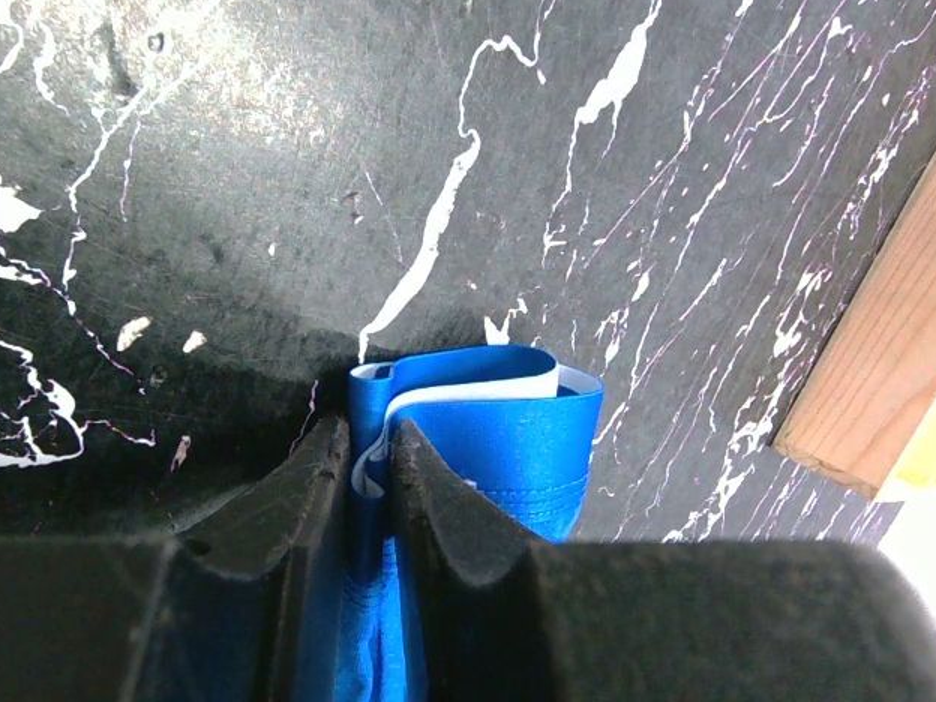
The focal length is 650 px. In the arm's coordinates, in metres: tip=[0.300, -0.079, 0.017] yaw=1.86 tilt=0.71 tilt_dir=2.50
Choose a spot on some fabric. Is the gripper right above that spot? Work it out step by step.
Fabric: at (501, 405)
Going straight down, the gripper lands at: (366, 425)
Offset right in the picture ~ 0.025 m
Offset up in the picture ~ 0.005 m
Picture right, in the arm's axes = (cos(yaw), sin(yaw)) = (cos(1.86), sin(1.86)) = (-0.285, 0.958)
Picture up, in the arm's axes = (-sin(yaw), cos(yaw)) = (-0.958, -0.285)
Move = offset right * picture right + offset up * picture up = 0.025 * (-0.285, 0.958) + 0.005 * (-0.958, -0.285) = (-0.012, 0.023) m
Target = tip + move = (0.300, -0.079) + (-0.012, 0.023) = (0.288, -0.056) m
Distance to move = sqrt((-0.012)**2 + 0.023**2) = 0.026 m
Lined up (within 0.02 m)? 0.026 >= 0.02, so no
